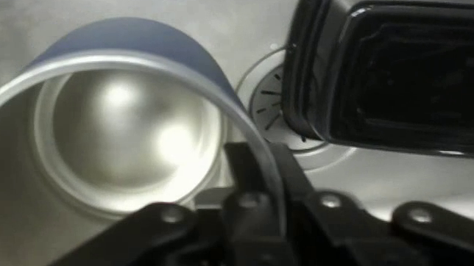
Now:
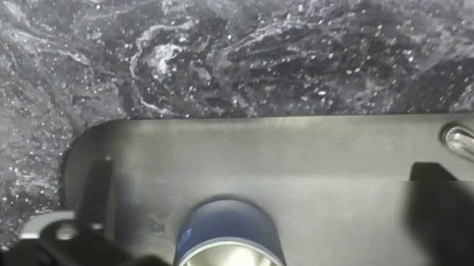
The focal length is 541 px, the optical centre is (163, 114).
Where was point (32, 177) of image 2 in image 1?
out of view
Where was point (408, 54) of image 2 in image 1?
out of view
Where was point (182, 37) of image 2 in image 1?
out of view
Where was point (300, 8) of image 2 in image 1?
out of view
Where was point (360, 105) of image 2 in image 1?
out of view
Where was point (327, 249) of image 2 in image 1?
out of view
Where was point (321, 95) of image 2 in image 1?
out of view
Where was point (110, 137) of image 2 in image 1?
out of view
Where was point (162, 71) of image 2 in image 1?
out of view
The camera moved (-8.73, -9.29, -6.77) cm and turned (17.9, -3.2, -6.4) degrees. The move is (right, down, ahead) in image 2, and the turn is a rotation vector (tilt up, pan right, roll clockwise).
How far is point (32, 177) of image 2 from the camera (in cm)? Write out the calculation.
In image 1: out of view, so can't triangulate
Depth ≈ 34.4 cm
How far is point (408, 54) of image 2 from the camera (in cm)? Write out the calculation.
In image 1: out of view, so can't triangulate
Depth ≈ 30.4 cm
